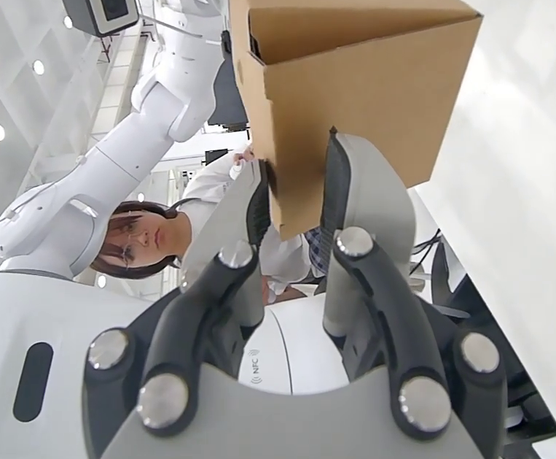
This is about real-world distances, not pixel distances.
Q1. How far apart, point to point, are point (96,112) and point (216,297)?
A1. Approximately 6.529m

Q2. What's the as-the-crow-flies distance from point (492,100) to the carton at pixel (364,52)?
A2. Approximately 0.219m

Q3. depth from camera for point (510,302)
A3. Approximately 0.309m

